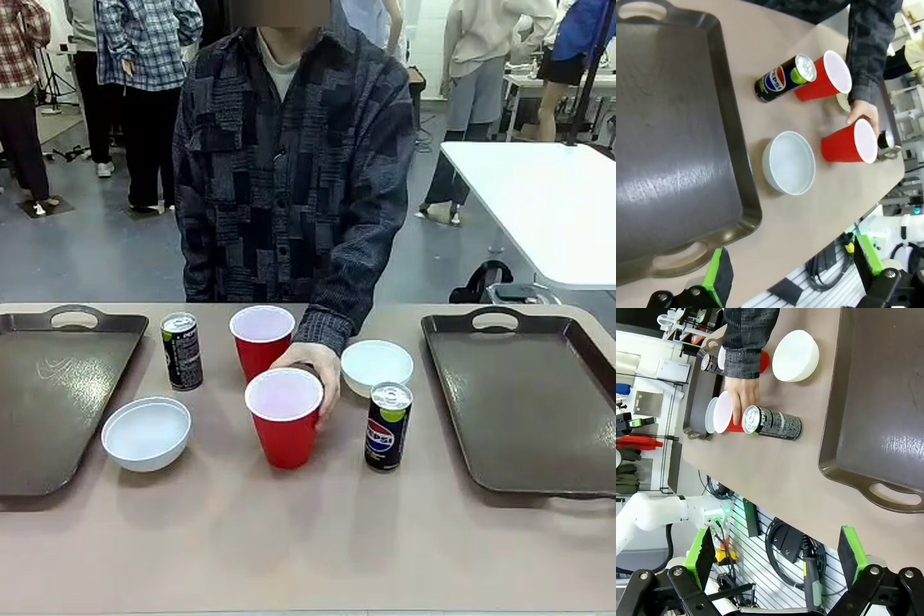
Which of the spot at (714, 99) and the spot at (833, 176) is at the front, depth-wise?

The spot at (714, 99).

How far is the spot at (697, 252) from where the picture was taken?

32.6 cm.

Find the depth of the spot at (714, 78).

38.8 cm.

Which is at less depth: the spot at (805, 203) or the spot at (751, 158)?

The spot at (751, 158).

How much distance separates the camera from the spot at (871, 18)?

52.0 cm.

